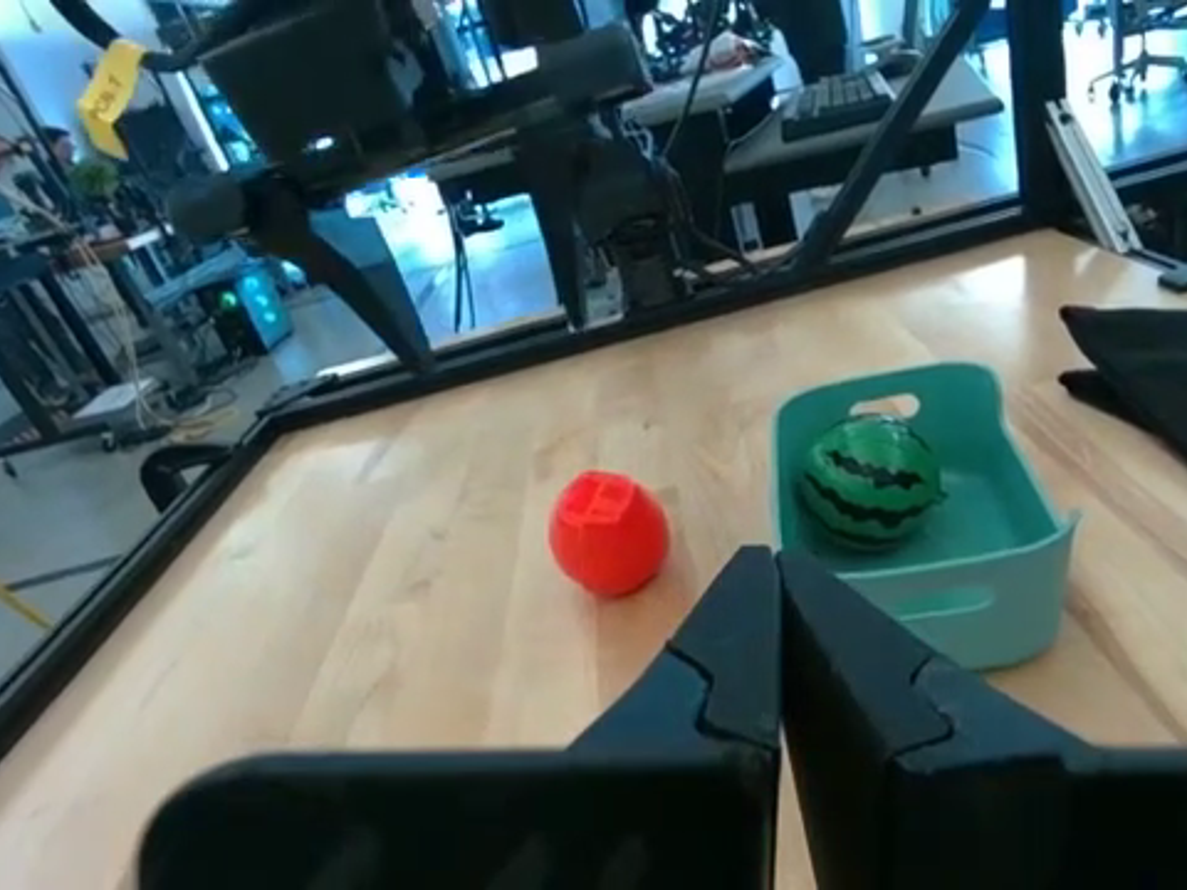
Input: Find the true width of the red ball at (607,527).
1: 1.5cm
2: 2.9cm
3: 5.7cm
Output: 3
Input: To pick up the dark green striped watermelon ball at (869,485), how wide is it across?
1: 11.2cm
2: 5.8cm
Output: 2
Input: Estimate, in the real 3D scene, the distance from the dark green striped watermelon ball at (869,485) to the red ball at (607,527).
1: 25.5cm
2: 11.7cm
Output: 2
